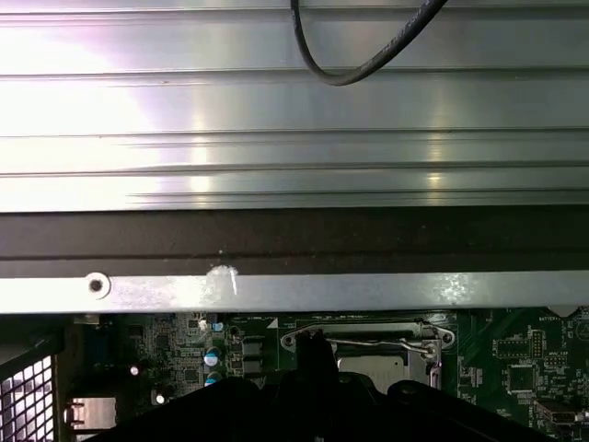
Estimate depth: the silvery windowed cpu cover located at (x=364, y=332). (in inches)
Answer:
I'd estimate 8.4 in.
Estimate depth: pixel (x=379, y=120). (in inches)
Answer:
I'd estimate 9.4 in.
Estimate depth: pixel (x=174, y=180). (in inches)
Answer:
I'd estimate 9.7 in.
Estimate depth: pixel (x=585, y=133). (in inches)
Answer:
I'd estimate 9.4 in.
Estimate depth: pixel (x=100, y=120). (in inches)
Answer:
I'd estimate 9.4 in.
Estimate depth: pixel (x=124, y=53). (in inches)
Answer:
I'd estimate 9.2 in.
